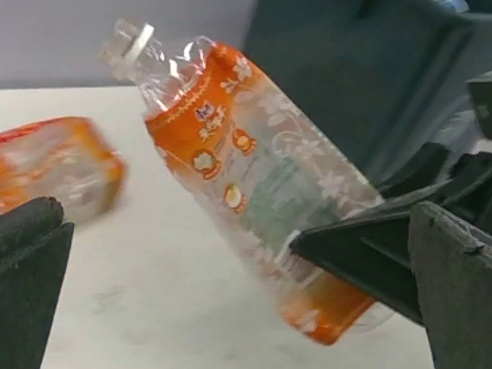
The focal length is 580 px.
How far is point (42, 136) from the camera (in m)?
0.62
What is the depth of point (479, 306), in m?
0.10
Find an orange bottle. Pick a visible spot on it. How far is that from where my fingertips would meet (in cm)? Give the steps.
Where the fingertips would meet: at (234, 211), depth: about 14.9 cm
Orange bottle: at (252, 158), depth: about 29.4 cm
Ahead = object depth - fingertip depth = 29.4 - 14.9 = 14.5 cm
Right of the fingertips: about 0.4 cm
Down from the fingertips: about -1.0 cm
Straight-line distance = sqrt(ahead^2 + right^2 + down^2) = sqrt(14.5^2 + 0.4^2 + (-1.0)^2) = 14.5 cm
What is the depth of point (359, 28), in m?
0.56
